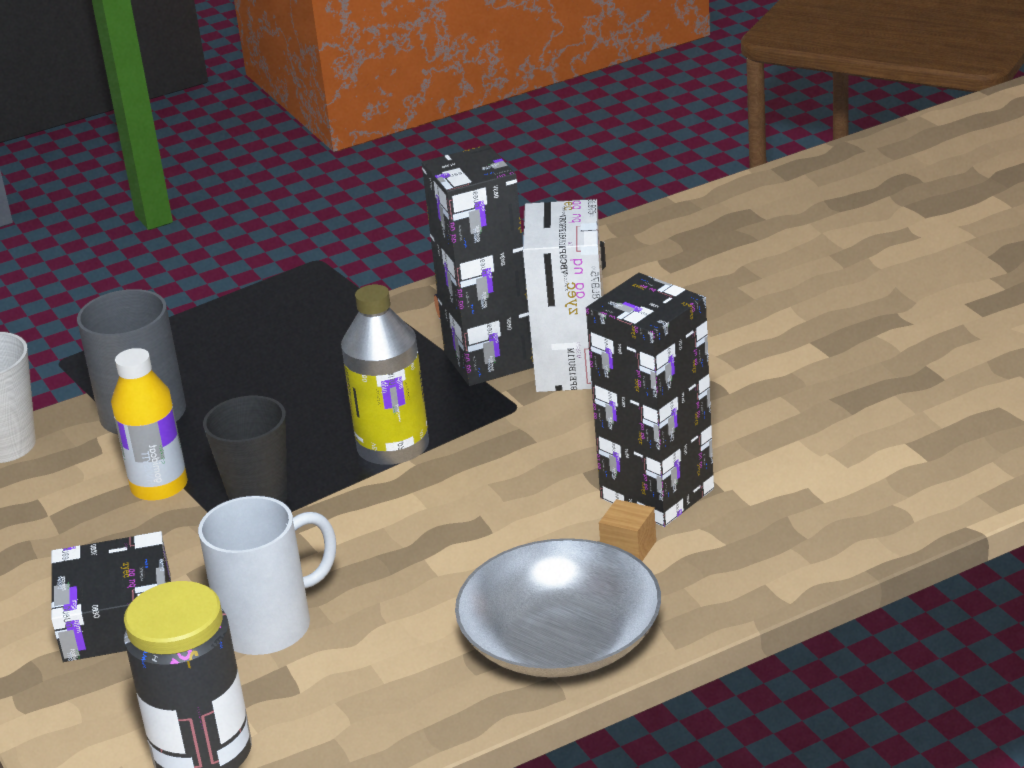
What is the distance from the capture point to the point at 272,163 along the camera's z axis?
429.5 centimetres

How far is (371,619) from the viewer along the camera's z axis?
180.3 cm

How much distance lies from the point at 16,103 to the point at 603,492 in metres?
2.846

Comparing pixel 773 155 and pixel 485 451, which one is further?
pixel 773 155

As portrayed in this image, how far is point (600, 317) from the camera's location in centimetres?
180.5

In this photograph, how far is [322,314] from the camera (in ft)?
7.306

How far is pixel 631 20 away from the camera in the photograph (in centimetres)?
450.8

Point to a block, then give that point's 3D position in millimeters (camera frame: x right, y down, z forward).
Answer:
[629,527], at (98, 120, 1820)

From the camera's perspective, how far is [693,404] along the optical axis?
6.061ft

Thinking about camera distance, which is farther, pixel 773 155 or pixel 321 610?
pixel 773 155

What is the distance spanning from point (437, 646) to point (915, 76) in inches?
73.36

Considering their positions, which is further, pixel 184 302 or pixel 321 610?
pixel 184 302

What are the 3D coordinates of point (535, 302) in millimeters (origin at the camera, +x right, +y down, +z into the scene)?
(22, -75, 2017)

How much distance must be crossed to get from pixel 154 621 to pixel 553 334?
0.577 m

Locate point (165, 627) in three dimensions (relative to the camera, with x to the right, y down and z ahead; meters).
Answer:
(-0.252, 0.177, 1.586)

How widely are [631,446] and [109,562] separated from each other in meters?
0.450

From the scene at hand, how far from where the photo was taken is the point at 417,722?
1.692 metres

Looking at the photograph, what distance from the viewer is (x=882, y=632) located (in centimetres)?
294.9
